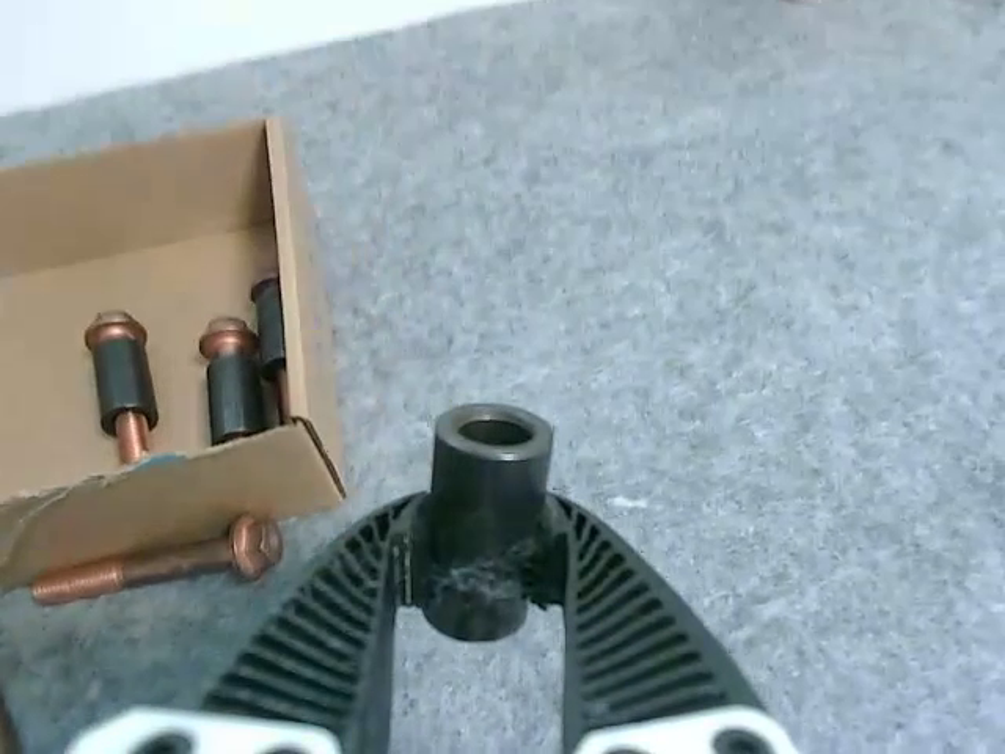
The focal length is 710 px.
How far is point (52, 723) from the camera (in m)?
0.20
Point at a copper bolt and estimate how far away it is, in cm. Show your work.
Position in the image: (248, 550)
Edges: (56, 604), (279, 538)
Span in the image = √((279 − 56)² + (604 − 538)²) = 233 px
Physical span ≈ 7.3 cm
Distance = focal length × physical span ÷ span in the image = 710 × 7.3 ÷ 233 = 22.2 cm
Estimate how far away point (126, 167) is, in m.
0.29
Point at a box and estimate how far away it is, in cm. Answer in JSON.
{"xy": [162, 231], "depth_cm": 31.6}
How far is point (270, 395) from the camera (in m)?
0.26
